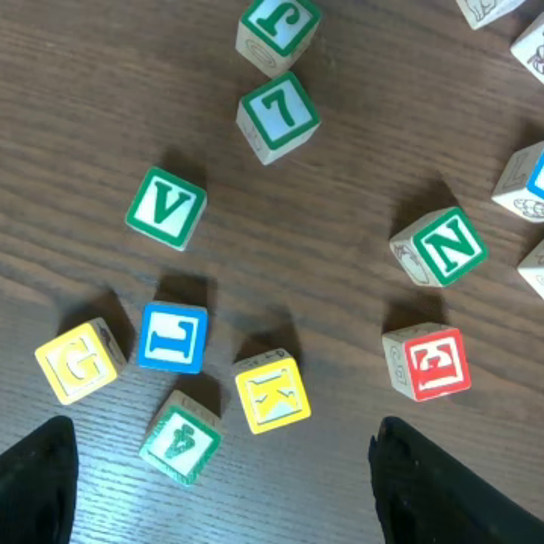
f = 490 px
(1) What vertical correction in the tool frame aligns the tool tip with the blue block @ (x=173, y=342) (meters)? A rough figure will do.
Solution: The up/down offset of the blue block @ (x=173, y=342) from the tool axis, in the gripper's frame, is 0.06 m down.
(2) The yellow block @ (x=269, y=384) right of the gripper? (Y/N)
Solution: Y
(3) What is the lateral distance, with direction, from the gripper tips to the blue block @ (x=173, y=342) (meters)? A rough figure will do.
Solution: For the blue block @ (x=173, y=342): 0.02 m to the left.
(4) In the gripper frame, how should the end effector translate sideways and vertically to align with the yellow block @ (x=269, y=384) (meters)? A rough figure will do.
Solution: To line the gripper up with the yellow block @ (x=269, y=384) in its own frame, it should move 0.02 m to the right and 0.08 m down.
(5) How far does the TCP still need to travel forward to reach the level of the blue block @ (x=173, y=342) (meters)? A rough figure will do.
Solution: It's 0.12 m.
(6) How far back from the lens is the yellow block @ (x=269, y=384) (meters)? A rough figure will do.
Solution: Somewhere near 0.23 m.
